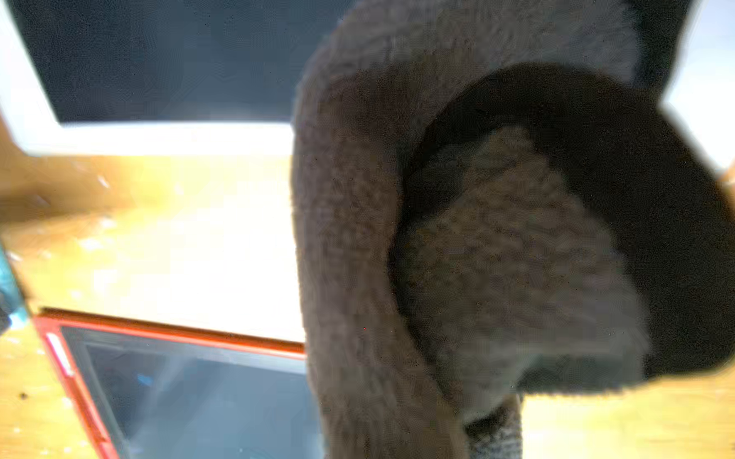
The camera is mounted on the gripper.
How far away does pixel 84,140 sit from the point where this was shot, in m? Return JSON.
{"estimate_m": 0.11}
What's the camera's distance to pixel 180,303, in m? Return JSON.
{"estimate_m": 0.13}
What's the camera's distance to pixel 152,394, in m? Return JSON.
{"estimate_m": 0.16}
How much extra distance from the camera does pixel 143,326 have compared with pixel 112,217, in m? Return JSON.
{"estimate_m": 0.02}
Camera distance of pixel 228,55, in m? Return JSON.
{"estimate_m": 0.09}
